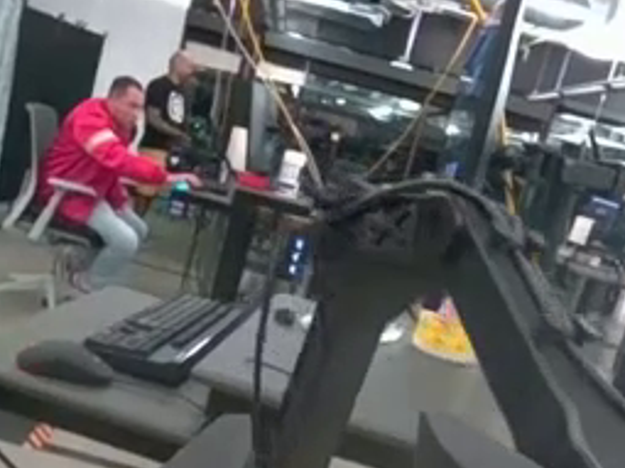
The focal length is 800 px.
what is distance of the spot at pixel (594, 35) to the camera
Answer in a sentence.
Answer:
The spot at pixel (594, 35) sits about 540.3 cm away.
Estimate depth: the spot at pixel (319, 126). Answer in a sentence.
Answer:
The camera is 513.2 cm from the spot at pixel (319, 126).
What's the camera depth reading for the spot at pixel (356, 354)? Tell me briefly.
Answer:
Roughly 53.8 cm from the viewpoint.
